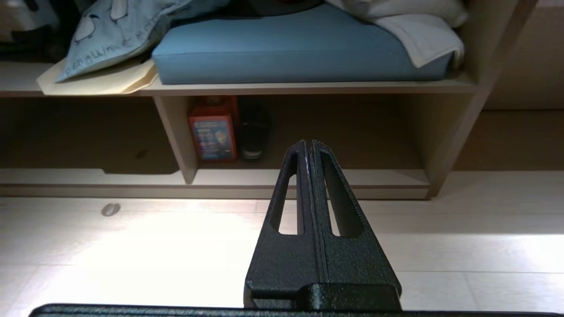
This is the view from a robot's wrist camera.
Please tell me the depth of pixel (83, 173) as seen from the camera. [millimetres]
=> 1000
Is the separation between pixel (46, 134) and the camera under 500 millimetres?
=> No
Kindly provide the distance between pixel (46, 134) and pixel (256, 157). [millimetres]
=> 891
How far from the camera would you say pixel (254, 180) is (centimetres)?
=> 95.6
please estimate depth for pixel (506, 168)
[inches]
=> 41.1
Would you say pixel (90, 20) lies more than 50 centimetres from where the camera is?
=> Yes
